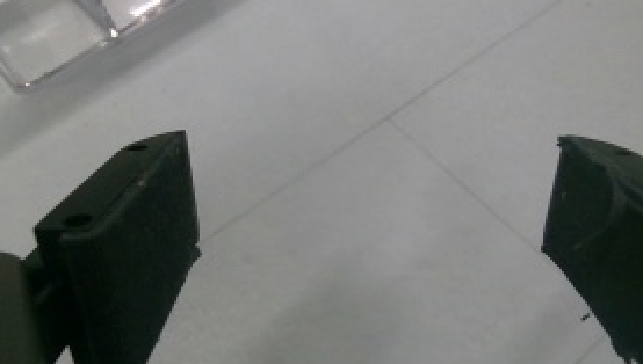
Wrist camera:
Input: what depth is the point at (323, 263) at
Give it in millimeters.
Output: The camera sees the point at (323, 263) at a depth of 144 millimetres.
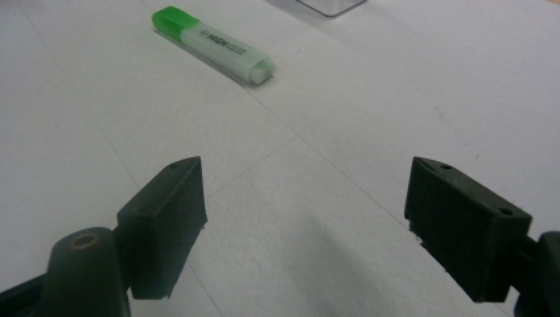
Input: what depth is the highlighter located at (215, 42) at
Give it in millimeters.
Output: The camera sees the highlighter located at (215, 42) at a depth of 212 millimetres.
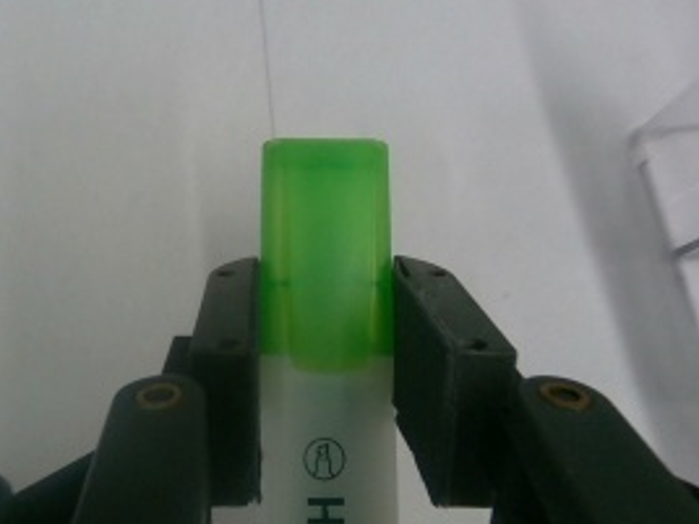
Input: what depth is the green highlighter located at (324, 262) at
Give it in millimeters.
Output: The camera sees the green highlighter located at (324, 262) at a depth of 86 millimetres.
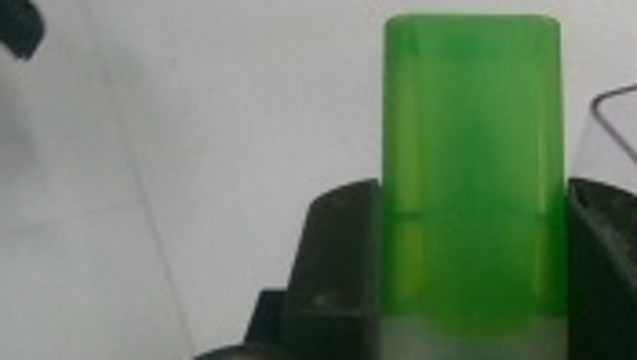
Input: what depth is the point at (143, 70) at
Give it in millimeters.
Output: The camera sees the point at (143, 70) at a depth of 368 millimetres.
